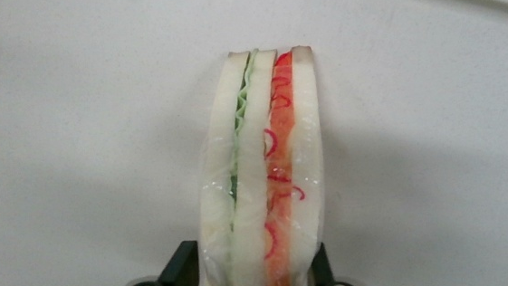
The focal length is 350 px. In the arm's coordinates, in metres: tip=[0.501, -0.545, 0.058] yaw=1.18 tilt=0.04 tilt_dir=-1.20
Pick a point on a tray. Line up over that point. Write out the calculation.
Tray: at (116, 20)
Where the gripper would land: (254, 257)
Error right in the picture: about -0.078 m
Error up in the picture: about 0.114 m
Picture right, in the arm's axes = (cos(yaw), sin(yaw)) = (cos(1.18), sin(1.18)) = (0.381, 0.925)
Picture up, in the arm's axes = (-sin(yaw), cos(yaw)) = (-0.925, 0.381)
Move = error right * picture right + error up * picture up = -0.078 * (0.381, 0.925) + 0.114 * (-0.925, 0.381) = (-0.135, -0.029) m
Goal = tip + move = (0.501, -0.545) + (-0.135, -0.029) = (0.366, -0.574) m
Distance to move = sqrt((-0.135)^2 + (-0.029)^2) = 0.138 m
Lined up to begin with (within 0.02 m)? 0.138 >= 0.02, so no
